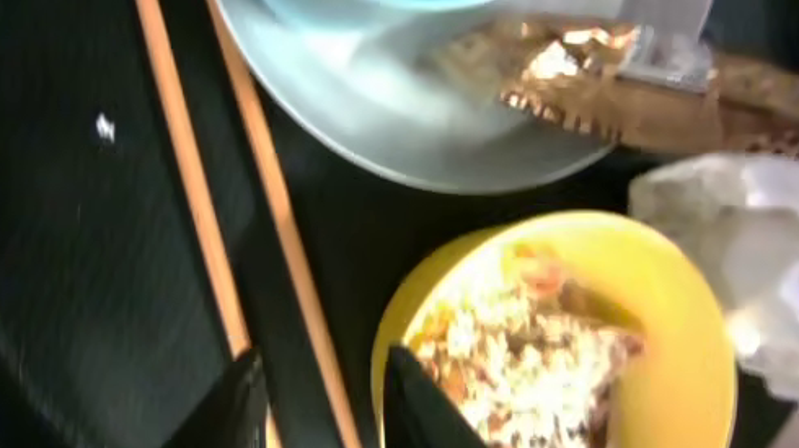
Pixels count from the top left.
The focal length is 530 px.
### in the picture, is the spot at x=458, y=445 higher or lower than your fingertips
lower

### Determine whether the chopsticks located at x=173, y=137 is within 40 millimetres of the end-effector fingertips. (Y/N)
N

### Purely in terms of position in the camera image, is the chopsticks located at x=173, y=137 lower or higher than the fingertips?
higher

